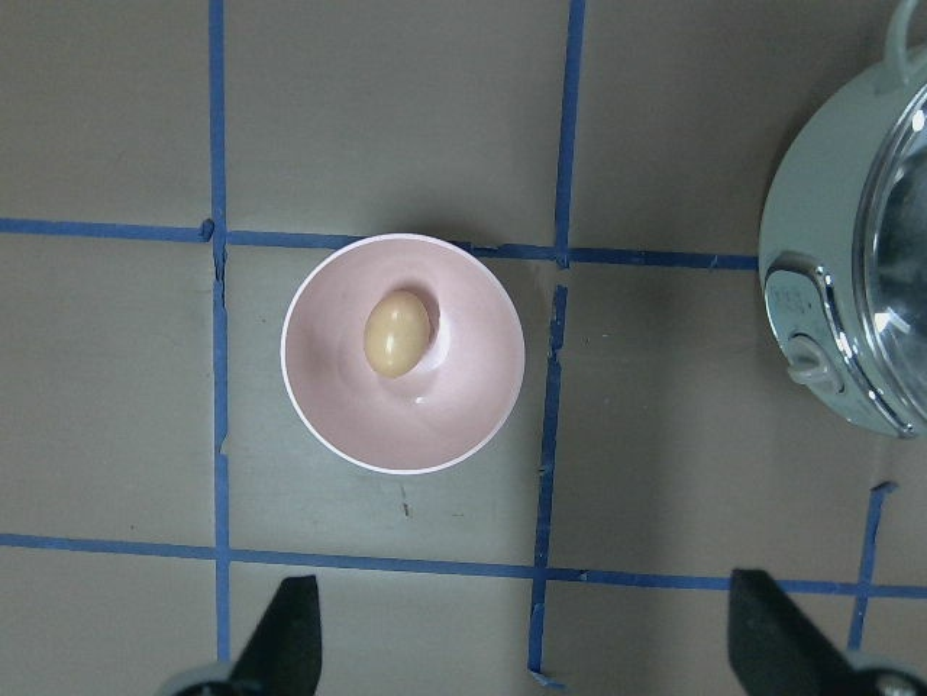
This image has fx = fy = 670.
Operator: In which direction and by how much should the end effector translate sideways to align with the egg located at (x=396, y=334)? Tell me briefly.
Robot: Maybe 60 mm to the left.
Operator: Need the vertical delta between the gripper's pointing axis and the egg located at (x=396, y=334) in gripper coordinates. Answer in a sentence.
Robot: Moving 37 mm up aligns it.
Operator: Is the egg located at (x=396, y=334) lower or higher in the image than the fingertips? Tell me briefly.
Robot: The egg located at (x=396, y=334) is higher in the image.
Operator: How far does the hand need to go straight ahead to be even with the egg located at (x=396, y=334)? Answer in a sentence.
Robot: The egg located at (x=396, y=334) is 277 mm ahead.
